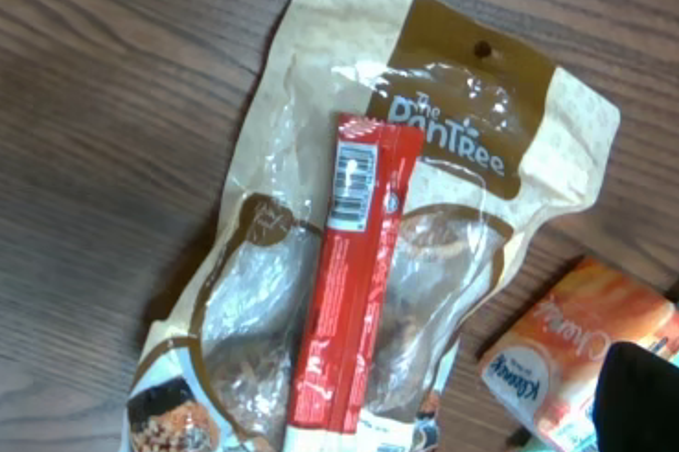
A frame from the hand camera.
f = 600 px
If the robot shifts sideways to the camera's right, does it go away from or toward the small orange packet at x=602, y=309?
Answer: toward
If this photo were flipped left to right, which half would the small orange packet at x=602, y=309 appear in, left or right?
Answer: left
